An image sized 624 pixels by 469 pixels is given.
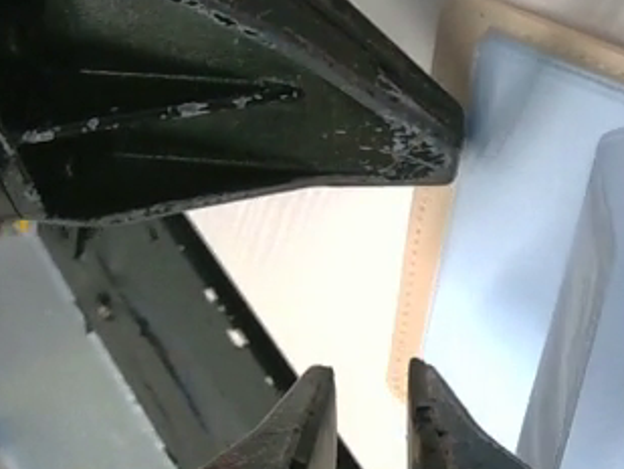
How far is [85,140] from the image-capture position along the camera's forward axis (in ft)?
0.504

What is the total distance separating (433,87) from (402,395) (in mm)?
95

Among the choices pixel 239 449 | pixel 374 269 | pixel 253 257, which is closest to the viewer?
pixel 239 449

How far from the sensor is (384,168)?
0.154 m

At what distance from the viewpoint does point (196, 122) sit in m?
0.150

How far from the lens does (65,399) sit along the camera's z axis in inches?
19.35

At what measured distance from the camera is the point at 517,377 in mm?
173

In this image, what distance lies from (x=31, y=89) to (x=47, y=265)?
0.303m

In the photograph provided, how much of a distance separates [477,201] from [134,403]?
266 millimetres

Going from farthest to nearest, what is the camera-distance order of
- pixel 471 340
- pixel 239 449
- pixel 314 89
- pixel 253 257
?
pixel 253 257 > pixel 471 340 > pixel 314 89 > pixel 239 449

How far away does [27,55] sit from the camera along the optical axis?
0.451 feet

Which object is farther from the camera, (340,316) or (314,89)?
(340,316)

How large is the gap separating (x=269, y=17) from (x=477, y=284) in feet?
0.258

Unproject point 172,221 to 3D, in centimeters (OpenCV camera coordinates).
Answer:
(-5.1, -0.4, 29.9)

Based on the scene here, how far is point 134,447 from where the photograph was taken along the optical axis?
0.412 metres

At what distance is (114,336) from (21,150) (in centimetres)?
24.3

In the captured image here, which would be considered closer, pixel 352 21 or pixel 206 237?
pixel 352 21

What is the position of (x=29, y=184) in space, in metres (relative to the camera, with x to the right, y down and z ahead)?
(-0.050, -0.009, 0.147)

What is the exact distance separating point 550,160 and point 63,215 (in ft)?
0.304

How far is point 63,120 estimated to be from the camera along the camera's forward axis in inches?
5.60

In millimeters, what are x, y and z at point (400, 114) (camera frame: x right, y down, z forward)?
(16, -21, 143)

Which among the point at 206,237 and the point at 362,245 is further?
the point at 206,237

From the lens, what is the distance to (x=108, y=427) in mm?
437
